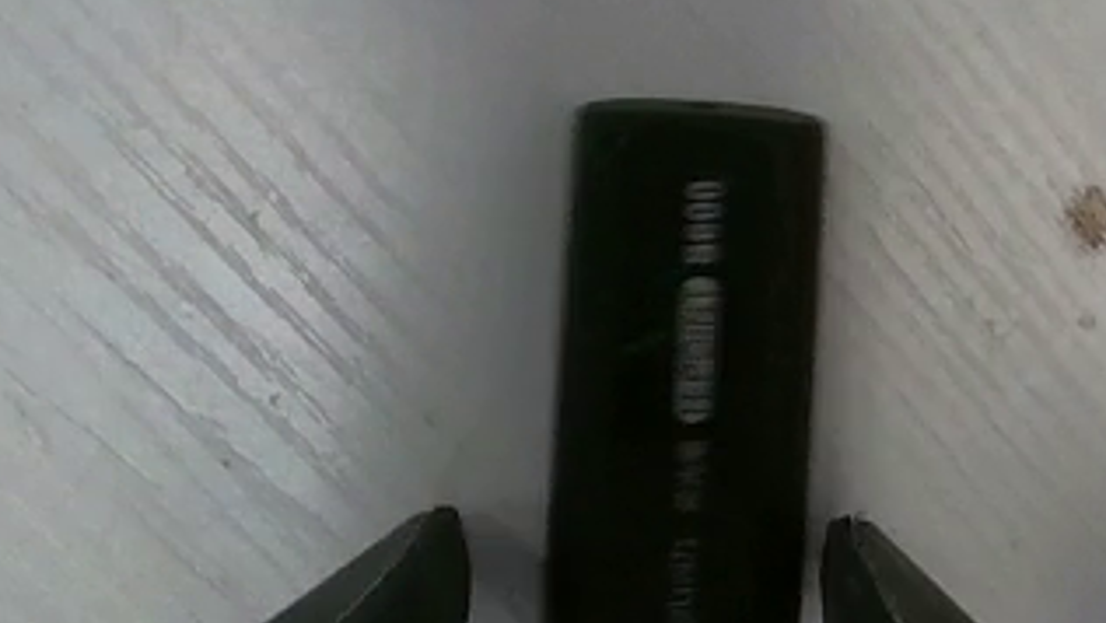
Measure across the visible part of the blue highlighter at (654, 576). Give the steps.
Actual span ≈ 2.6 cm
Edges: (546, 570), (801, 586)
Span in the image = sqrt((801 - 546)^2 + (586 - 570)^2) = 256 px
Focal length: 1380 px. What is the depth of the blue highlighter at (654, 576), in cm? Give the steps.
Distance = focal length * actual span / span in the image = 1380 * 2.6 / 256 = 14.0 cm
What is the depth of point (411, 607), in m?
0.124
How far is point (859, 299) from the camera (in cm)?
14.1
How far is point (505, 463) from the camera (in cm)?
14.6
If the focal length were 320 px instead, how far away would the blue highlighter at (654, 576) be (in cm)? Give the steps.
Distance = focal length * actual span / span in the image = 320 * 2.6 / 256 = 3.2 cm
